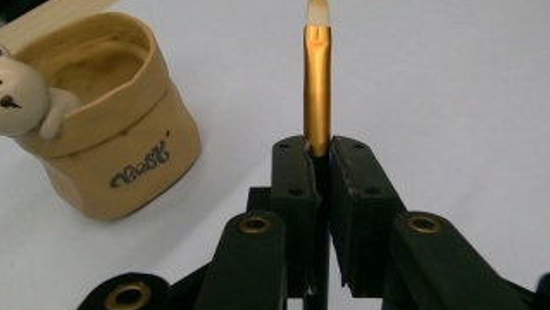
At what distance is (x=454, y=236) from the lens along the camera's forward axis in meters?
0.069

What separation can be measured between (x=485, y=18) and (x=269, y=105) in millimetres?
171

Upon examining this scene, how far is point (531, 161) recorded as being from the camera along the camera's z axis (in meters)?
0.196

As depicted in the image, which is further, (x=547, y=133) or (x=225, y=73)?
(x=225, y=73)

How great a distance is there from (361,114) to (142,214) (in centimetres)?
14.0

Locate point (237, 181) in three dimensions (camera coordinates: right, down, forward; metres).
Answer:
(-0.021, 0.015, 0.213)

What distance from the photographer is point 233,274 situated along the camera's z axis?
0.060 metres

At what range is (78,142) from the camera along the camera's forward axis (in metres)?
0.163

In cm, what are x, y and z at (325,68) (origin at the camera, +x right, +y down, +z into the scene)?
(1.4, -2.4, 10.3)

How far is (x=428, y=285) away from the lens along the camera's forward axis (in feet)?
0.192

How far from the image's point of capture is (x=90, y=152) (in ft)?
0.558

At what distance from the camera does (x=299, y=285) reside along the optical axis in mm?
81

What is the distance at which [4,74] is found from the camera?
136mm

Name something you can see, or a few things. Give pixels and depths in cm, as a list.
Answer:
- little bear (2, 95): 13.5 cm
- thin brush (318, 92): 10.3 cm

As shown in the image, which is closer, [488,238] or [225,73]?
[488,238]

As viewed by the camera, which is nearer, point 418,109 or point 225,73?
point 418,109

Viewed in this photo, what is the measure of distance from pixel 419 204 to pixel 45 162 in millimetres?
181

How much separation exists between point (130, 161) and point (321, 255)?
0.399 ft
